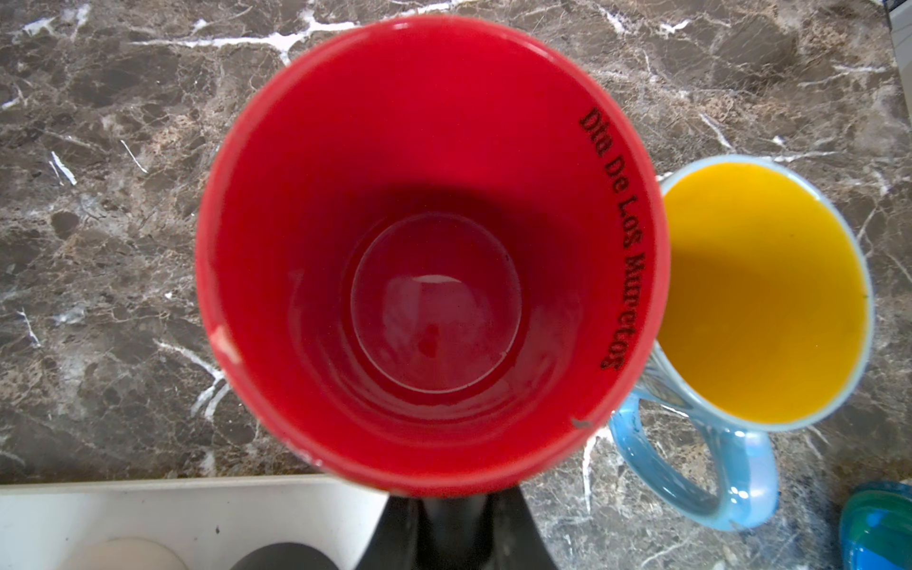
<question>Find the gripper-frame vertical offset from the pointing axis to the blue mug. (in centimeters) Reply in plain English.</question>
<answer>Approximately 2.6 centimeters down.</answer>
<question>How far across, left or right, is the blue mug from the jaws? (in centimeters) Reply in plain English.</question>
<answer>About 10.0 centimeters right, I think.</answer>
